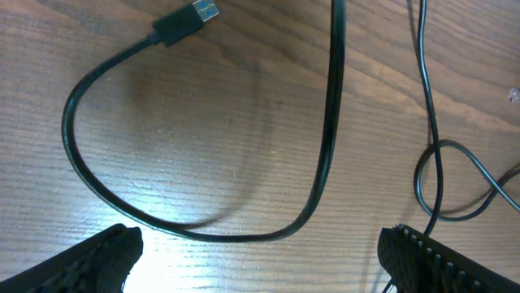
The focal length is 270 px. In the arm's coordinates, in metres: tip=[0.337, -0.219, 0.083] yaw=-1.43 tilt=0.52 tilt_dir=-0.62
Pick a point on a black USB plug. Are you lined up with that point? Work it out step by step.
Black USB plug: pixel (181, 23)
Going straight down, the gripper lands at: (211, 184)
Gap right in the image: about -0.019 m
Gap up in the image: about 0.102 m
Image right, in the arm's axes = (cos(yaw), sin(yaw)) = (cos(-1.43), sin(-1.43)) = (0.140, -0.990)
Image up, in the arm's axes = (-sin(yaw), cos(yaw)) = (0.990, 0.140)
Move = gap right * image right + gap up * image up = -0.019 * (0.140, -0.990) + 0.102 * (0.990, 0.140) = (0.098, 0.033) m
Goal = tip + move = (0.337, -0.219) + (0.098, 0.033) = (0.435, -0.186) m
Distance to move = sqrt(0.098^2 + 0.033^2) = 0.103 m
Lined up (within 0.02 m)? 0.103 >= 0.02, so no
